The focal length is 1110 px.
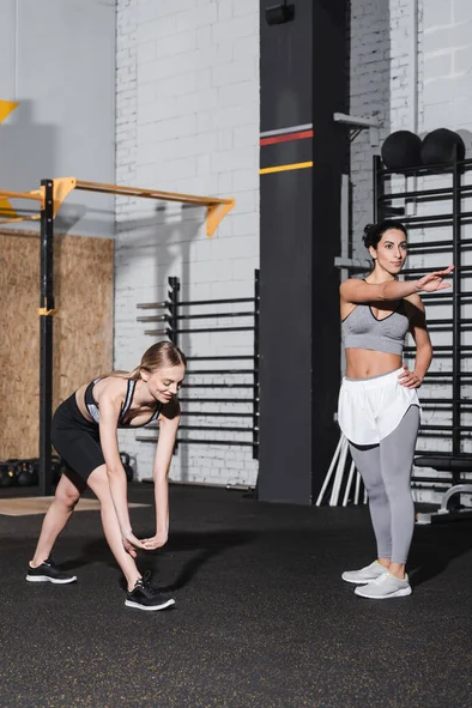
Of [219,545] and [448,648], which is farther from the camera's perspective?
[219,545]

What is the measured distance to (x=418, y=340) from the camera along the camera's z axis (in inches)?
170

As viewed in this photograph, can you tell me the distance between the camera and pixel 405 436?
4136mm

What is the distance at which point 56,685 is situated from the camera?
2881mm

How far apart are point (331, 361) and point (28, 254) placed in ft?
10.4

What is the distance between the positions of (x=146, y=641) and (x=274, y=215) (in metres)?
4.82

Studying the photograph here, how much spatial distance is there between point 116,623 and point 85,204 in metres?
6.71

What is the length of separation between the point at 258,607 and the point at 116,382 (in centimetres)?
96

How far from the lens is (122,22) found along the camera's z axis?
33.2 ft

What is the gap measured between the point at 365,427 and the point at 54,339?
5899mm

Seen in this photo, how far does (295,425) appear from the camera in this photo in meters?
7.67

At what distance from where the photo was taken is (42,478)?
7.99 metres

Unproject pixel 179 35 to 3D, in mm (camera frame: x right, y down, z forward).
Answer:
(-489, -2737, 9518)

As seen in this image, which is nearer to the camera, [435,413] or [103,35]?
[435,413]

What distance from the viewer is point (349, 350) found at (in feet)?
14.1

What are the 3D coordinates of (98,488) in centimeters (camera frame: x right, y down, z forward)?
(-49, 48, 397)

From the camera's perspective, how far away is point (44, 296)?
803 cm

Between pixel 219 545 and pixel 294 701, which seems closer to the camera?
pixel 294 701

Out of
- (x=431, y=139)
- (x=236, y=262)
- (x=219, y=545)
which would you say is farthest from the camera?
(x=236, y=262)

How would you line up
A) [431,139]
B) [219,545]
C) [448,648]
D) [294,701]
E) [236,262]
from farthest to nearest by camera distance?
[236,262] → [431,139] → [219,545] → [448,648] → [294,701]

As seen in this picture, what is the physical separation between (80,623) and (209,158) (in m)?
6.15

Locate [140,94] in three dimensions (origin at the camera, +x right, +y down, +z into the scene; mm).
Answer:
(-849, -2317, 9877)

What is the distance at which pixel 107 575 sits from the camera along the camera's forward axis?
464 cm
